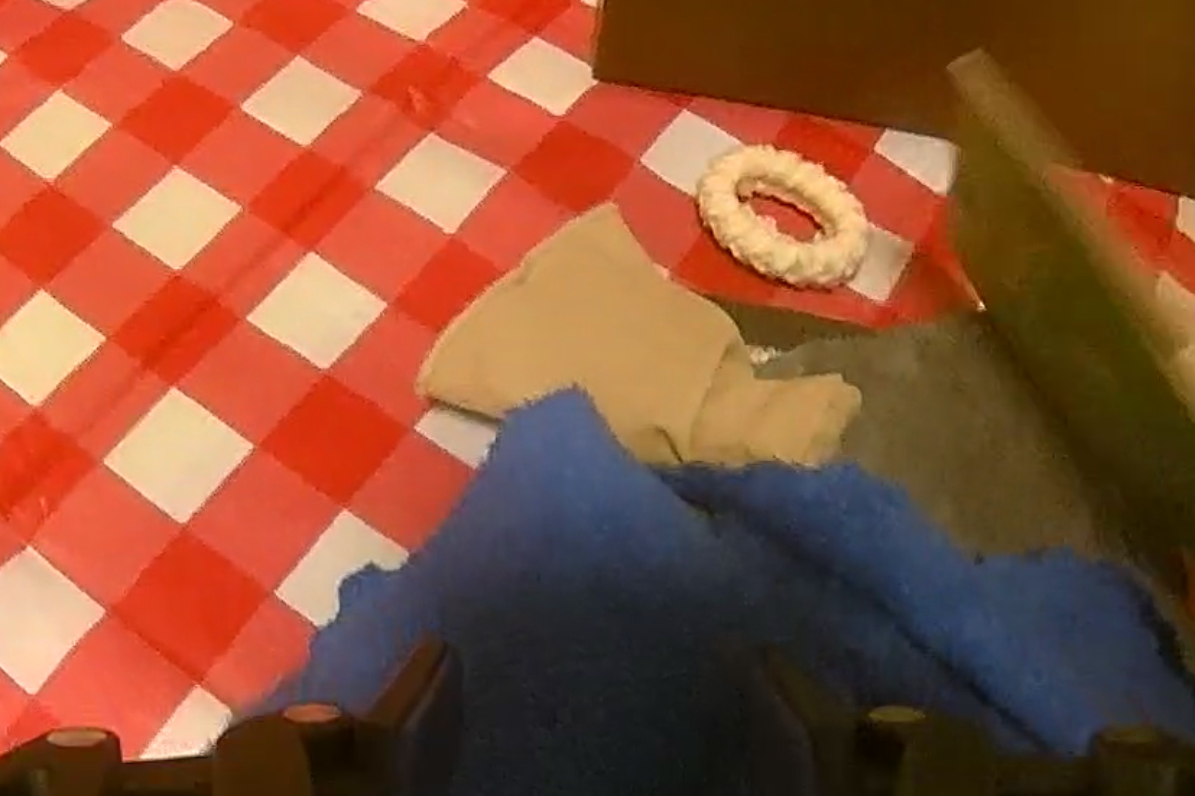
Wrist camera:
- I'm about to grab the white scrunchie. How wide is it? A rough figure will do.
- 5 centimeters.
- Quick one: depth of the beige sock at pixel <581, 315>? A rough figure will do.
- 24 centimeters.
